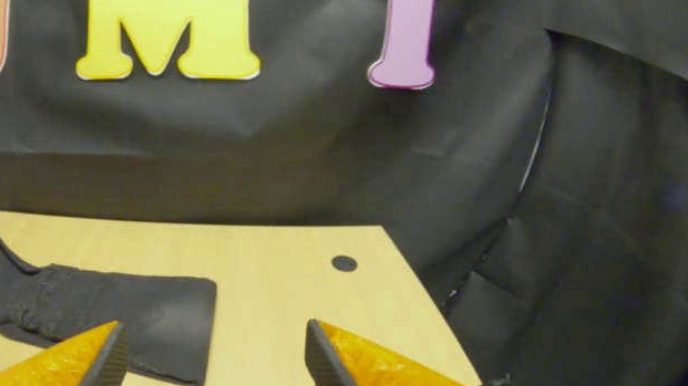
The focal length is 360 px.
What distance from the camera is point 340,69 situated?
658 millimetres

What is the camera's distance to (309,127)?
0.687 meters

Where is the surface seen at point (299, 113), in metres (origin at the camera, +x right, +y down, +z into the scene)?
(-0.080, -0.173, 0.665)

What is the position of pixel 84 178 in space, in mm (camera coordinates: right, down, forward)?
(-513, -32, 573)

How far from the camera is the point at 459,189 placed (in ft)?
2.881

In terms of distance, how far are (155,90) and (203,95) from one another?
91 mm

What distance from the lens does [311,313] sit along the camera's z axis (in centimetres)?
54.4

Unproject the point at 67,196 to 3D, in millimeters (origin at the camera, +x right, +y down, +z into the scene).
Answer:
(-567, 12, 573)

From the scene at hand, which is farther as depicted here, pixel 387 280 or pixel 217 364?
pixel 387 280

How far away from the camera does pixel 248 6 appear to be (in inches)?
21.62

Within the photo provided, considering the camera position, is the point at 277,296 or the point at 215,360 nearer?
the point at 215,360

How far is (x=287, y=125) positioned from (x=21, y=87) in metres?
0.553

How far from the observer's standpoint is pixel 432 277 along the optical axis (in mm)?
983

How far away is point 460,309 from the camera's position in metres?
1.020

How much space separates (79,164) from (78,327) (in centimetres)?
39.3

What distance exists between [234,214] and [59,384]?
0.668 meters

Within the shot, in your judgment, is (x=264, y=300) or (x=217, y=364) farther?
(x=264, y=300)

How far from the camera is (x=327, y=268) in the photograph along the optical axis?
0.664 metres

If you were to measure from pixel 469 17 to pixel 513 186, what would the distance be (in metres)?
0.502

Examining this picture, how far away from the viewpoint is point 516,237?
92.2 cm

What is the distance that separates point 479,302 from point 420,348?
0.551 m
